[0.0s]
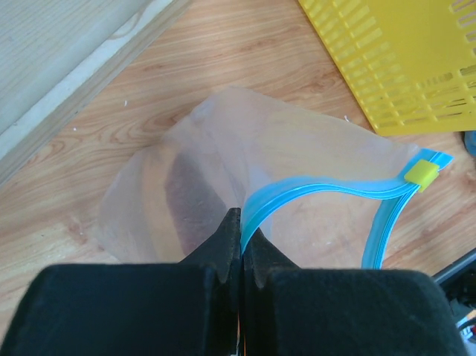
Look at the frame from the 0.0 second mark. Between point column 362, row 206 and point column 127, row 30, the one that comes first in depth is point column 127, row 30.
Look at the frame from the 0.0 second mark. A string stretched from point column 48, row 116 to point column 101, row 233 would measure 5 inches.
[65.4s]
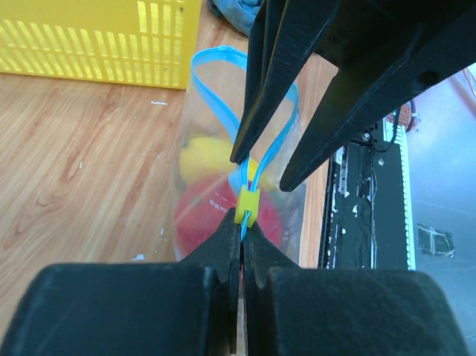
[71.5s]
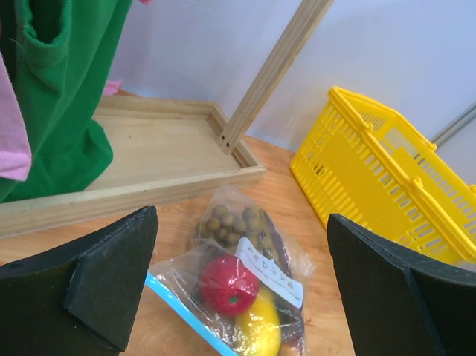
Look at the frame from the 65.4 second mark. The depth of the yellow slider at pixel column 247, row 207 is 5 inches.
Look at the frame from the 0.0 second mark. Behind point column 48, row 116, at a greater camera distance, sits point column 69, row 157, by 2 inches.
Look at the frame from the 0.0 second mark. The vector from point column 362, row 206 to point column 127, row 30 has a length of 15 inches.
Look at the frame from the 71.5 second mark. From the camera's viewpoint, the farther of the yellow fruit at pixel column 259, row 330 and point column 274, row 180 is point column 274, row 180.
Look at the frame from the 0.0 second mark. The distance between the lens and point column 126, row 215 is 13 inches.
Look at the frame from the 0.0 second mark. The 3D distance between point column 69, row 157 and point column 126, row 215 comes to 4 inches.
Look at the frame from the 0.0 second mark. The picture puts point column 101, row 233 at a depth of 13 inches.
